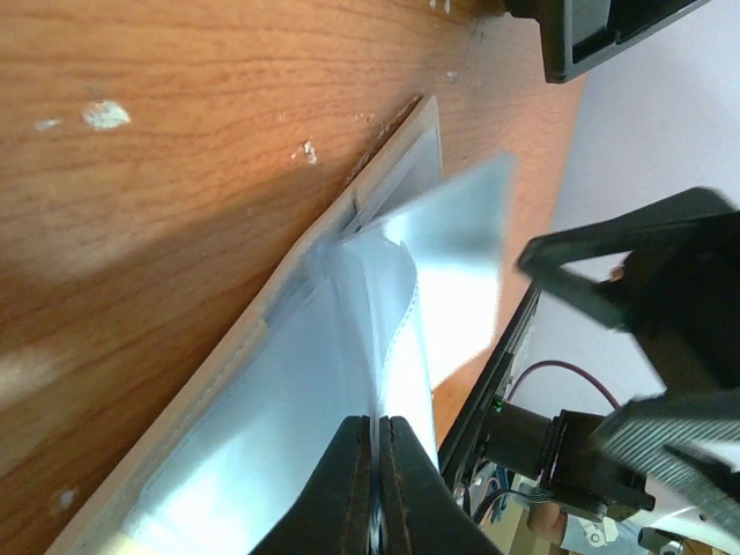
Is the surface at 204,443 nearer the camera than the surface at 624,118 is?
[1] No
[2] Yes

[2] Yes

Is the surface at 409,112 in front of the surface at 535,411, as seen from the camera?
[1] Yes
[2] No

[1] Yes

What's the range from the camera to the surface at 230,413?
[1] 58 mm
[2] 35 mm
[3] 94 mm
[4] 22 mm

[3] 94 mm

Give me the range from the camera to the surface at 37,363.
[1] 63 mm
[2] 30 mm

[1] 63 mm

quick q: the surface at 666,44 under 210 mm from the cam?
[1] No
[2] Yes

[1] No

